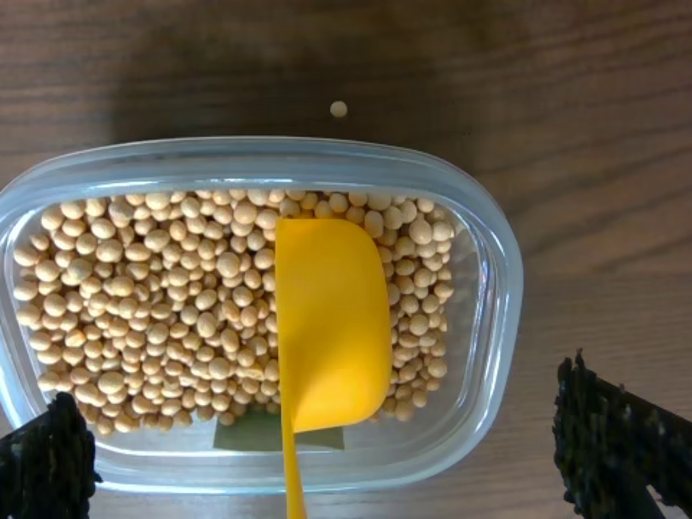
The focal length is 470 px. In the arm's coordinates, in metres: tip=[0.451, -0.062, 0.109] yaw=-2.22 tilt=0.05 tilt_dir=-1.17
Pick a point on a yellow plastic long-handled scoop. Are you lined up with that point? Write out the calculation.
Yellow plastic long-handled scoop: pixel (330, 286)
Where the gripper would land: (302, 330)
Offset right in the image ≈ 0.008 m
Offset up in the image ≈ 0.011 m
Image right, in the arm's axes = (cos(yaw), sin(yaw)) = (cos(-2.22), sin(-2.22)) = (-0.605, -0.797)
Image up, in the arm's axes = (-sin(yaw), cos(yaw)) = (0.797, -0.605)
Move = offset right × image right + offset up × image up = 0.008 × (-0.605, -0.797) + 0.011 × (0.797, -0.605) = (0.004, -0.013) m
New position = tip + move = (0.451, -0.062) + (0.004, -0.013) = (0.455, -0.075) m
Distance to move = √(0.004² + (-0.013)²) = 0.014 m
Lined up (within 0.02 m)? 0.014 < 0.02, so yes
